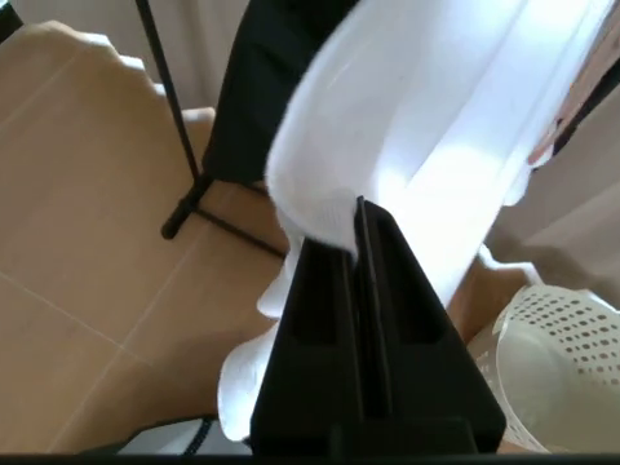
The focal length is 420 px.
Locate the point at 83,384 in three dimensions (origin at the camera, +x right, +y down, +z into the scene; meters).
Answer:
(-0.620, 0.416, 1.153)

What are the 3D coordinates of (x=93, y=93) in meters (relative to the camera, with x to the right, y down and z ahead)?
(-0.800, -0.515, 1.563)

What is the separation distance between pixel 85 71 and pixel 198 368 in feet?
3.95

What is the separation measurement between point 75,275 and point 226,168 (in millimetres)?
927

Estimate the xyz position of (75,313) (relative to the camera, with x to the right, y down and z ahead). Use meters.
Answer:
(-0.683, 0.236, 1.232)

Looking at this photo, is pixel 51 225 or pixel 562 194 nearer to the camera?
pixel 562 194

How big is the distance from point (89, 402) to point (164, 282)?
376 mm

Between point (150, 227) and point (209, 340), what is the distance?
419 mm

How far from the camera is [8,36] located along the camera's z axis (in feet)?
5.36

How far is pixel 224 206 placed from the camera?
1.41 m

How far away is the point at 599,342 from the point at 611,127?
0.62 m

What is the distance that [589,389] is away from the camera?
110.4 centimetres

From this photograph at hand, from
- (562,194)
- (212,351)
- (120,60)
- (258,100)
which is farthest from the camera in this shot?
(120,60)

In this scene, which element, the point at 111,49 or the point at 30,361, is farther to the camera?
the point at 111,49

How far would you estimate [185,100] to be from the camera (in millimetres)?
1451

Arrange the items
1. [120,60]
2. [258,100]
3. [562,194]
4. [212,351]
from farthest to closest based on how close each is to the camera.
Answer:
[120,60]
[212,351]
[562,194]
[258,100]

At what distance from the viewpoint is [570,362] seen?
1.17m

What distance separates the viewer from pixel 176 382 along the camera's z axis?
1175mm

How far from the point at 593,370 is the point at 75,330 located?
145.2cm

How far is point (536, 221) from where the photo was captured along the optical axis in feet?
3.60

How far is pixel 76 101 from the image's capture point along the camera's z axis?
5.063ft

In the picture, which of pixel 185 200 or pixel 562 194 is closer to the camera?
pixel 562 194

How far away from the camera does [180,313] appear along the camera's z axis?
125.9cm
